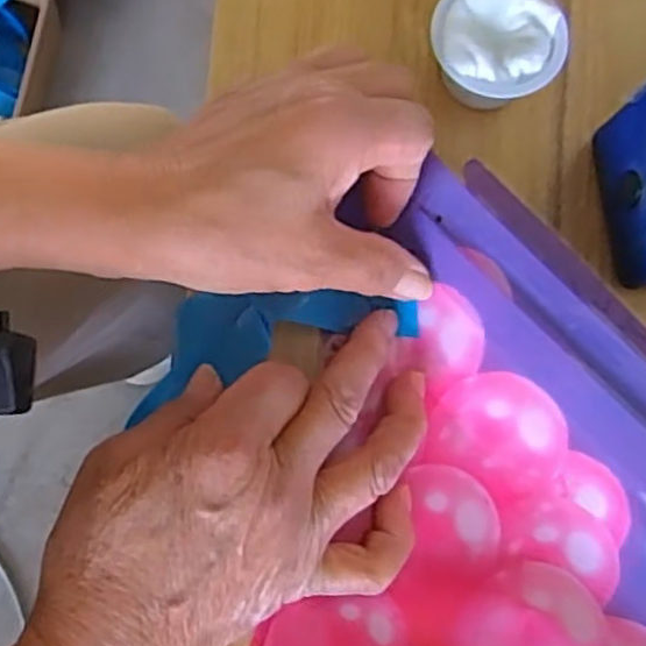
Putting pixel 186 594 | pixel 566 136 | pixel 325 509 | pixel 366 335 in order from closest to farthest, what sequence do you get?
pixel 186 594 < pixel 325 509 < pixel 366 335 < pixel 566 136

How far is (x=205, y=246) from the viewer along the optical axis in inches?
9.99

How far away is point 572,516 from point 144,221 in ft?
0.624

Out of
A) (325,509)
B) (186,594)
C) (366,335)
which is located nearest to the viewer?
(186,594)

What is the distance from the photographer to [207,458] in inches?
9.69

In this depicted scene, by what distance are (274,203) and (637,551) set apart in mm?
183

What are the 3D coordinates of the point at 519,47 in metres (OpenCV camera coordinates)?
(0.079, -0.111, 0.323)

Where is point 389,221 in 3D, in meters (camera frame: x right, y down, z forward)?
(0.026, -0.039, 0.307)

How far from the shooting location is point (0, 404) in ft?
0.850

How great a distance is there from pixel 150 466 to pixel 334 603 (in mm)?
94

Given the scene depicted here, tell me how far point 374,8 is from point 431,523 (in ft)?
0.733

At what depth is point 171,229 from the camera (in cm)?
25.1

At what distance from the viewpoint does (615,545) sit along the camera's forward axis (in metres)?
0.294

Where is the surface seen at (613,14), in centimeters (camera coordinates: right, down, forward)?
(13.1, -13.9, 36.4)

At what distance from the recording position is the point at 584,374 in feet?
0.945

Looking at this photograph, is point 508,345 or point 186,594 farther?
point 508,345

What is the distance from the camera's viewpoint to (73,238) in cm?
24.9

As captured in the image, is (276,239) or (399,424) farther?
(399,424)

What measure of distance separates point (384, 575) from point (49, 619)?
0.114m

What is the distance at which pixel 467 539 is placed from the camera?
30.1cm

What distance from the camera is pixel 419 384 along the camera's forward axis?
0.999 ft

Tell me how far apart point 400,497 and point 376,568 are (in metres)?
0.029

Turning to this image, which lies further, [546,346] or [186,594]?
[546,346]
